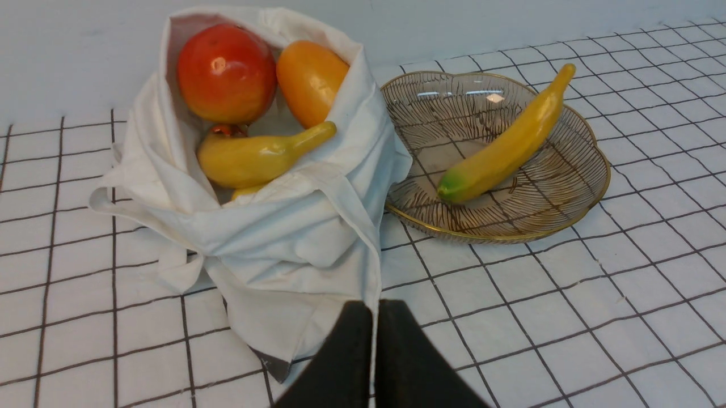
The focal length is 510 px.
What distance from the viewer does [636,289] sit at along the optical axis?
16.54 inches

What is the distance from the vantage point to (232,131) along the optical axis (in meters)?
0.399

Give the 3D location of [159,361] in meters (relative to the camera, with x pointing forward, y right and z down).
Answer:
(0.349, -0.139, 0.103)

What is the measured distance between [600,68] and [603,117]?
0.371 feet

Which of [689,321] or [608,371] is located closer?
[608,371]

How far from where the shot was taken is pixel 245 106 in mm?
385

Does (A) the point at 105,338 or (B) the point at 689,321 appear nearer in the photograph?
(A) the point at 105,338

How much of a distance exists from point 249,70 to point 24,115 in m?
0.289

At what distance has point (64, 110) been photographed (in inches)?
20.66

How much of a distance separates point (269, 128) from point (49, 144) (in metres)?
0.235

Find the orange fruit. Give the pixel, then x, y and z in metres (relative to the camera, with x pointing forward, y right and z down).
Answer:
(310, 80), at (0.379, -0.040, -0.096)

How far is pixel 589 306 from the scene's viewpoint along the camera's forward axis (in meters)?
0.405

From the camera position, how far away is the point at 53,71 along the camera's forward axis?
49.8cm

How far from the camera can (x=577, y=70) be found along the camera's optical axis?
2.163 ft

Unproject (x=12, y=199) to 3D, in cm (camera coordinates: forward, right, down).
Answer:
(44.3, -30.4, -0.9)

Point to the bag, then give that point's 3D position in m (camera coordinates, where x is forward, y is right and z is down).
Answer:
[284,227], at (0.351, -0.055, 0.012)

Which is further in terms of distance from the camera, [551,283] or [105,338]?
[551,283]

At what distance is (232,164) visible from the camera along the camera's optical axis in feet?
1.168

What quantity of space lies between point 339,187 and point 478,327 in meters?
0.151
